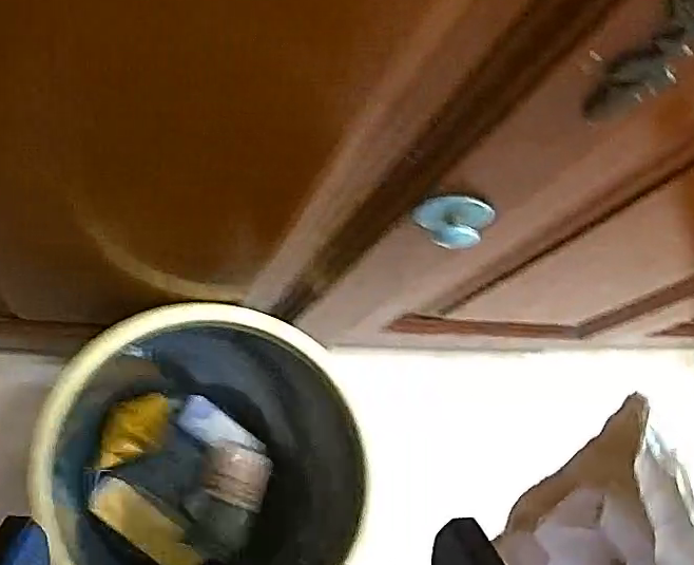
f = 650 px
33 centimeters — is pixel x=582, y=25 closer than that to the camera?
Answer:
Yes.
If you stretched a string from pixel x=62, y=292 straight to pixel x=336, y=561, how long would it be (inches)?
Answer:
10.7 inches.
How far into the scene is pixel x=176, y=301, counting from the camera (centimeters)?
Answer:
45.9 centimeters.
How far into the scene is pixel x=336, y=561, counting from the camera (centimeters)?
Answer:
43.2 centimeters.
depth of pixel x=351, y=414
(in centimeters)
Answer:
45.5 centimeters.
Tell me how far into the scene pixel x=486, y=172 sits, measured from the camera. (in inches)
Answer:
10.8 inches.
